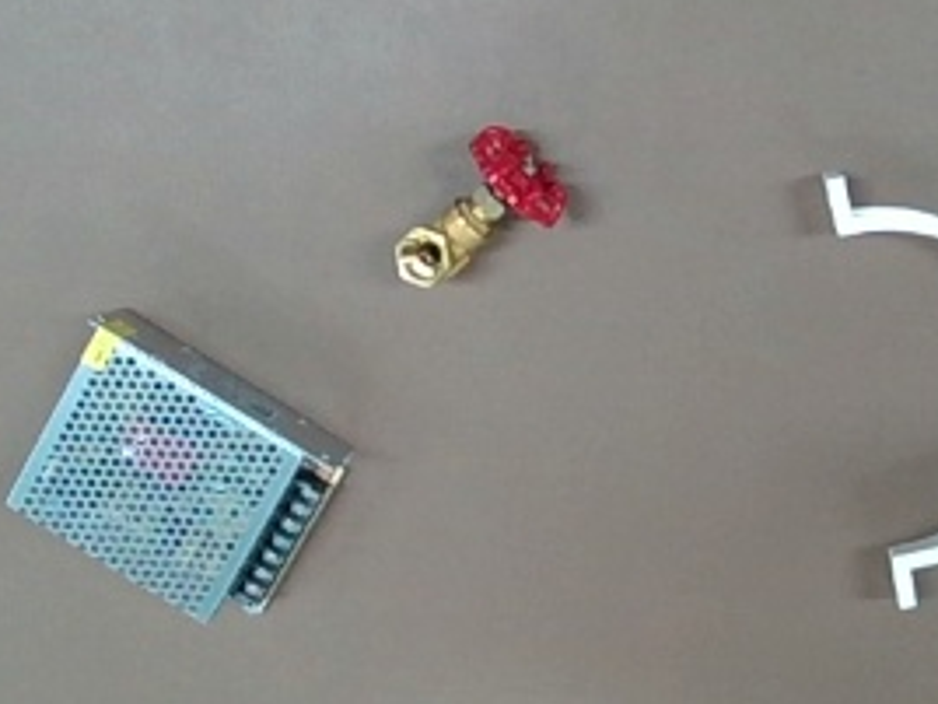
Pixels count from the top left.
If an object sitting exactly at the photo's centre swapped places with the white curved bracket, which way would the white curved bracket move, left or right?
left
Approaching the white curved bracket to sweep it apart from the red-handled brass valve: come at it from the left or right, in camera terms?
left
